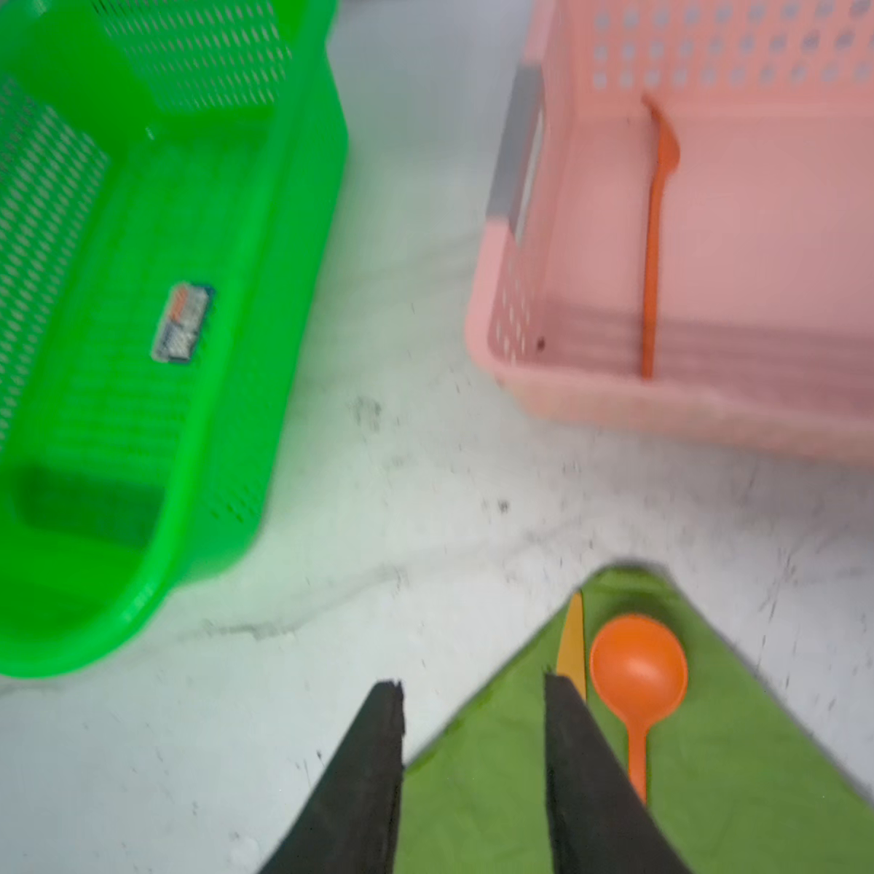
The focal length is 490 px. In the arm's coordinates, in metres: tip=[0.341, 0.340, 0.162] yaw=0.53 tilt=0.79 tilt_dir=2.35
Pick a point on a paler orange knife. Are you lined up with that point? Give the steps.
Paler orange knife: pixel (572, 636)
Where the gripper would land if it went straight down: (540, 628)
Gap right in the image ≈ 0.015 m
Gap up in the image ≈ -0.003 m
Image right, in the arm's axes = (cos(yaw), sin(yaw)) = (cos(0.53), sin(0.53)) = (0.863, 0.506)
Image up, in the arm's axes = (-sin(yaw), cos(yaw)) = (-0.506, 0.863)
Move = gap right · image right + gap up · image up = 0.015 · (0.863, 0.506) + (-0.003) · (-0.506, 0.863) = (0.014, 0.005) m
Goal = tip + move = (0.341, 0.340) + (0.014, 0.005) = (0.355, 0.345) m
Length of the move = √(0.014² + 0.005²) = 0.015 m
Lined up (within 0.02 m)? 0.015 < 0.02, so yes
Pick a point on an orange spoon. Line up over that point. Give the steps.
Orange spoon: pixel (639, 665)
Where the gripper would land if it went straight down: (540, 628)
Gap right in the image ≈ 0.044 m
Gap up in the image ≈ -0.013 m
Image right, in the arm's axes = (cos(yaw), sin(yaw)) = (cos(0.53), sin(0.53)) = (0.863, 0.506)
Image up, in the arm's axes = (-sin(yaw), cos(yaw)) = (-0.506, 0.863)
Move = gap right · image right + gap up · image up = 0.044 · (0.863, 0.506) + (-0.013) · (-0.506, 0.863) = (0.045, 0.011) m
Goal = tip + move = (0.341, 0.340) + (0.045, 0.011) = (0.386, 0.351) m
Length of the move = √(0.045² + 0.011²) = 0.046 m
Lined up before the move (within 0.02 m)? 0.046 ≥ 0.02, so no
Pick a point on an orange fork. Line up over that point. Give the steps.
Orange fork: pixel (654, 226)
Where the gripper would land if it went straight down: (540, 628)
Gap right in the image ≈ 0.073 m
Gap up in the image ≈ 0.196 m
Image right, in the arm's axes = (cos(yaw), sin(yaw)) = (cos(0.53), sin(0.53)) = (0.863, 0.506)
Image up, in the arm's axes = (-sin(yaw), cos(yaw)) = (-0.506, 0.863)
Move = gap right · image right + gap up · image up = 0.073 · (0.863, 0.506) + 0.196 · (-0.506, 0.863) = (-0.036, 0.206) m
Goal = tip + move = (0.341, 0.340) + (-0.036, 0.206) = (0.305, 0.546) m
Length of the move = √((-0.036)² + 0.206²) = 0.209 m
Lined up before the move (within 0.02 m)? 0.209 ≥ 0.02, so no
